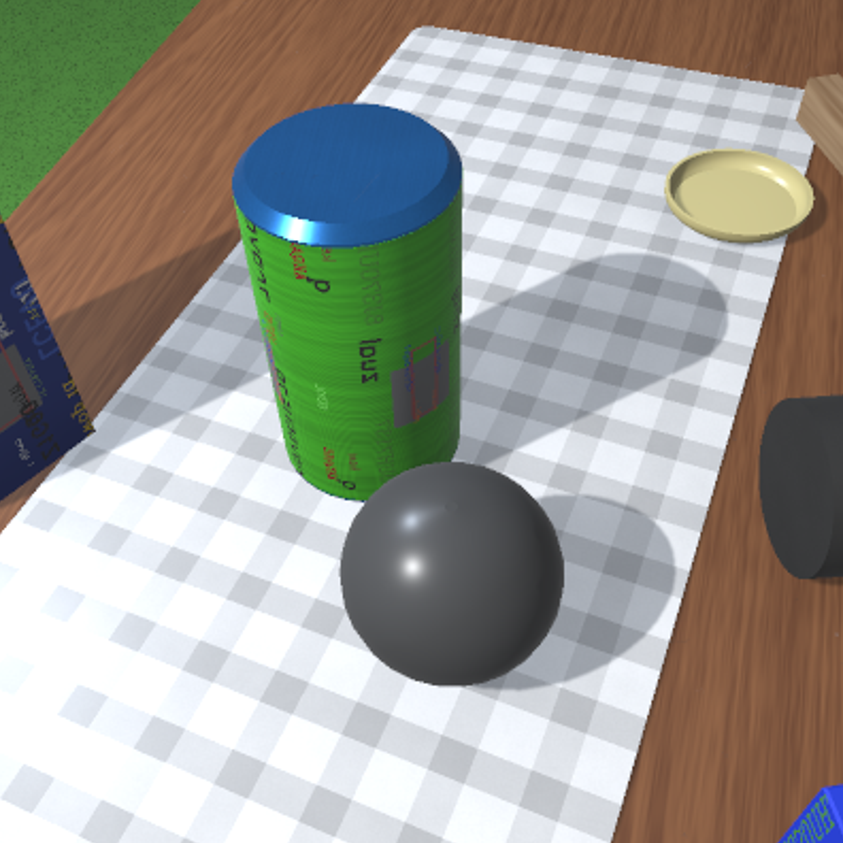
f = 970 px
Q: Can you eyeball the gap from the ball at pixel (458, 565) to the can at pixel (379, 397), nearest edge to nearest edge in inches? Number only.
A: 0.8
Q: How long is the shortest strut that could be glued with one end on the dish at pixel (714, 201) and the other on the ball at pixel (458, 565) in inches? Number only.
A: 7.5
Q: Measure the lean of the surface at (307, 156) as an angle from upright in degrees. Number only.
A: 90
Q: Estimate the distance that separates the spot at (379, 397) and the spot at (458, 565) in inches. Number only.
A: 2.7
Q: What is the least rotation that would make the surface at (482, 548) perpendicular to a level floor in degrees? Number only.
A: 66
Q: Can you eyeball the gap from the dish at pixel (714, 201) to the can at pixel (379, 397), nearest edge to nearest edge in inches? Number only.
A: 5.7
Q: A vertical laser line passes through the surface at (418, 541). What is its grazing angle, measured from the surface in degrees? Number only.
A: 67
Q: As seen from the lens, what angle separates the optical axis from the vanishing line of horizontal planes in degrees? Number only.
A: 49
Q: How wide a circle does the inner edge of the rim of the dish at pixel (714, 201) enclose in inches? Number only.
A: 2.4
